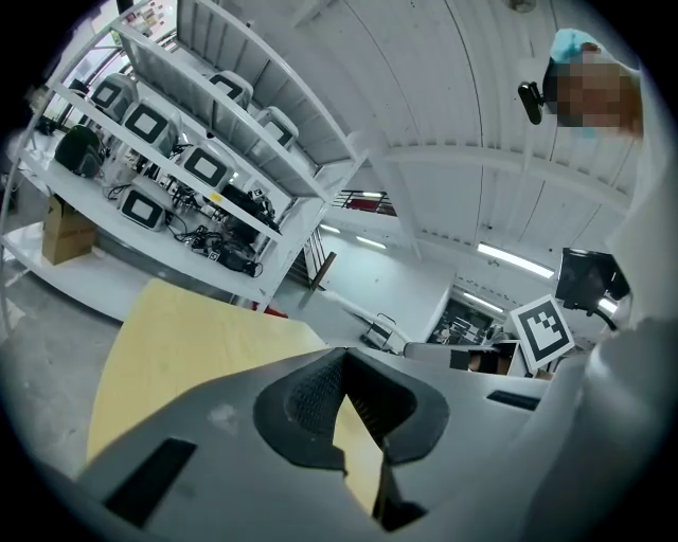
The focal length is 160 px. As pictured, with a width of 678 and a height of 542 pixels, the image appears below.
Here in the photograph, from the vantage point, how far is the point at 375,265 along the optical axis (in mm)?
4941

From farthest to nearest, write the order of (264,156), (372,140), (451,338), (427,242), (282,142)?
(451,338) > (427,242) > (372,140) > (264,156) > (282,142)

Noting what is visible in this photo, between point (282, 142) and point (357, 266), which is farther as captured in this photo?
point (357, 266)

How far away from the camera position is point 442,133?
4.181ft

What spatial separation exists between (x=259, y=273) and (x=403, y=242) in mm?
4065

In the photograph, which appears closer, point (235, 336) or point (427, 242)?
point (235, 336)

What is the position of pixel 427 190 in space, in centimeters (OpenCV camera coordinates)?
(134.2, -129.0, 223.3)

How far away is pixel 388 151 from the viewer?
6.118 ft

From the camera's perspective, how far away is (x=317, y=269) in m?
4.807

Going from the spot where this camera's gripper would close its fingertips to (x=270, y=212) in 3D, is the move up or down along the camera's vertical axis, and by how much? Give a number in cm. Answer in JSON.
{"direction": "up", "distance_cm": 49.5}

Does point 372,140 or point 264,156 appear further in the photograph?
point 372,140

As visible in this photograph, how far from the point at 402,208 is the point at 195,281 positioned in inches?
120.64

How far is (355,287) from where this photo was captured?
5003 mm

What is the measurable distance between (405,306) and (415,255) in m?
1.502

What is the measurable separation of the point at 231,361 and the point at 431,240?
3713mm

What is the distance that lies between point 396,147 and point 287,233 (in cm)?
183.9

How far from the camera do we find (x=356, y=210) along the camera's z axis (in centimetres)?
476.9

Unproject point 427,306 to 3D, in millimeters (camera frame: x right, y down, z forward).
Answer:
(2154, 907, 3789)

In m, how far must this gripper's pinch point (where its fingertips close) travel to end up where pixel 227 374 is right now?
0.287

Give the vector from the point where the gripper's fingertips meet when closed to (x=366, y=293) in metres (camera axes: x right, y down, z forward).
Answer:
(0.684, 0.630, 4.646)

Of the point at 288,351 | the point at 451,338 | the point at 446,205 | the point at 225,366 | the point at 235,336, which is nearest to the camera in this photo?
the point at 225,366

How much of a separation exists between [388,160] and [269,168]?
1587mm

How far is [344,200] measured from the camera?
5.578 metres

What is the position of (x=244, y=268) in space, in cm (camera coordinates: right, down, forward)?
(-77.9, -2.1, 115.8)

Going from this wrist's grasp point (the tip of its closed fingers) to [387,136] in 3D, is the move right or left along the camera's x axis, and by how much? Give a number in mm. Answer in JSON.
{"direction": "right", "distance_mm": 578}

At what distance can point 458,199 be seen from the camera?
1982 mm

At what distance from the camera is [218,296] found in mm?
1339
